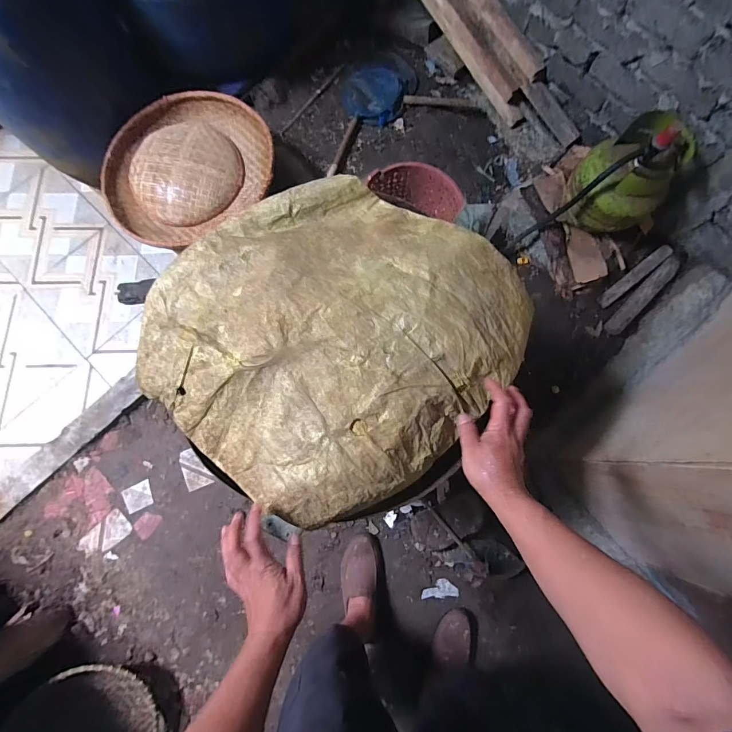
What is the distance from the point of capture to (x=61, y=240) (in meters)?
1.540

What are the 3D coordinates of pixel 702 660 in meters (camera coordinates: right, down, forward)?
(0.252, 0.220, 0.289)

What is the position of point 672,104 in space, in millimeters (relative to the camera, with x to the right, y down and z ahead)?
(860, -733, 1084)

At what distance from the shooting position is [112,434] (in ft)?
4.056

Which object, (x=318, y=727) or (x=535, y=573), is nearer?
(x=535, y=573)

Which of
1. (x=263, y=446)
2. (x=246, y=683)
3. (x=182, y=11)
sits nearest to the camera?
(x=246, y=683)

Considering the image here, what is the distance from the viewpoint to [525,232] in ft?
4.382

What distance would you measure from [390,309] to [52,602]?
4.292ft

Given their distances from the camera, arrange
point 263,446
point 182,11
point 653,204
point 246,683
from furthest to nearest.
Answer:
point 182,11, point 653,204, point 263,446, point 246,683

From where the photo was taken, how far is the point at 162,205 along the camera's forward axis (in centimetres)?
122.0

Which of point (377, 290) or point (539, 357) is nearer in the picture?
point (377, 290)

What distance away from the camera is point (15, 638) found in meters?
0.961

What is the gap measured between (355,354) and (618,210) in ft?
3.485

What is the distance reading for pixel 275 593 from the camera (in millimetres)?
470

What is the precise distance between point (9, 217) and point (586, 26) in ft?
7.104

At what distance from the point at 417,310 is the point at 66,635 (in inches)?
52.51

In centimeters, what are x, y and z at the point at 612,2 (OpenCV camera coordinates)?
(66.6, -98.3, 104.4)

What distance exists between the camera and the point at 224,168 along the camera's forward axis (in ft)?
4.026

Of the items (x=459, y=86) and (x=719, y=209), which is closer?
(x=719, y=209)

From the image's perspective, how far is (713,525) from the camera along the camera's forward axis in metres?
0.720

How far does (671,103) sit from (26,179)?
2.315 metres

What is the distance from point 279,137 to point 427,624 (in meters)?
1.733

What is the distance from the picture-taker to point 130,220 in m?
1.221
